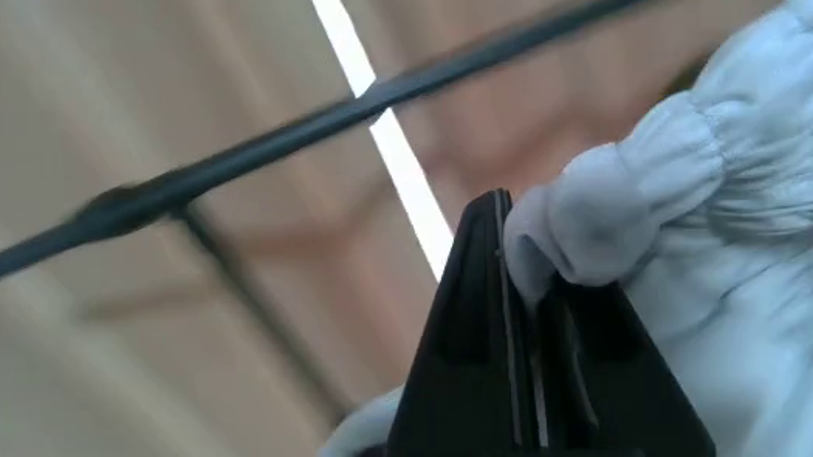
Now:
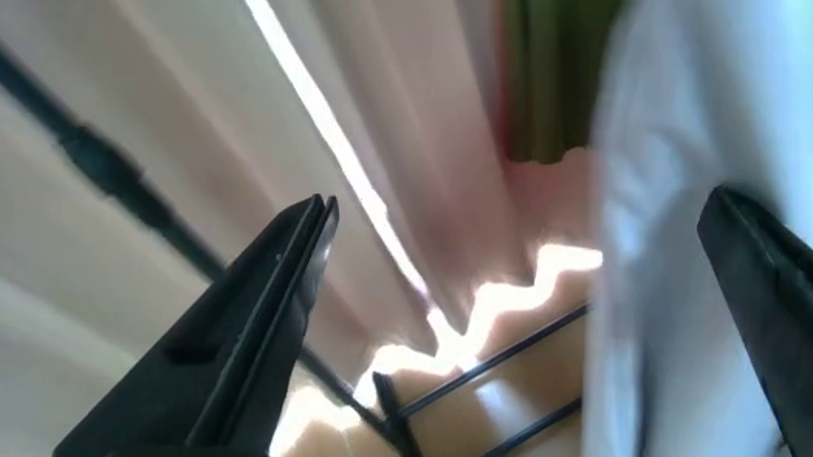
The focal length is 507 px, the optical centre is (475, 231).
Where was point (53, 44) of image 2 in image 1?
[333, 324]
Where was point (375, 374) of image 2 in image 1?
out of view
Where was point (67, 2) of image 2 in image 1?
[346, 295]
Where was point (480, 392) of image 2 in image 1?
out of view
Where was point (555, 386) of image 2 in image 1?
out of view
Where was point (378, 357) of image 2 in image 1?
out of view
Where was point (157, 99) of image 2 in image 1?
[387, 351]
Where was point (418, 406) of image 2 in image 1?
out of view
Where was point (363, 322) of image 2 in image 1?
out of view
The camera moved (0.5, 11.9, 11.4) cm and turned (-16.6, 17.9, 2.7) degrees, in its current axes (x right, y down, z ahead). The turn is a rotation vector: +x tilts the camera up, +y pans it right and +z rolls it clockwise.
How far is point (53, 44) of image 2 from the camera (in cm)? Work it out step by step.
Match in image 1: (333, 324)
Lens distortion: small
Without the rotation = (333, 324) rotated by (16.6, -17.9, -2.7) degrees = (143, 189)
Disparity in y = 189 - 44 = 145 px
Pixels from centre = 189 - 231 = -42 px
Depth = (focal length * move down - pixels from centre * move ahead) / disparity = (507 * 11.9 - (-42) * 11.4) / 145 = (6033.3 - (-478.8)) / 145 = 6512.1 / 145 = 44.9 cm
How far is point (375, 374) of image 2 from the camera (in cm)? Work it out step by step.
Match in image 1: out of view, so can't triangulate
Depth by eye: about 113.1 cm
